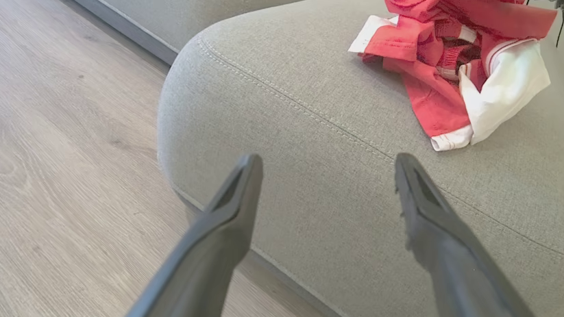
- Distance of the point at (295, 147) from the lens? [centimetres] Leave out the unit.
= 35.4
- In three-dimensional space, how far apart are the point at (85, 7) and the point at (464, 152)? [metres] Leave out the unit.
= 1.070
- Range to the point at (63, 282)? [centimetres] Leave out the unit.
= 51.3
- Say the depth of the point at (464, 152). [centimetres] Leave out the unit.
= 32.1
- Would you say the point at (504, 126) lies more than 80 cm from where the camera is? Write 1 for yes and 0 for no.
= 0
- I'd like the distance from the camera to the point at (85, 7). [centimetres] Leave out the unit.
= 97.9
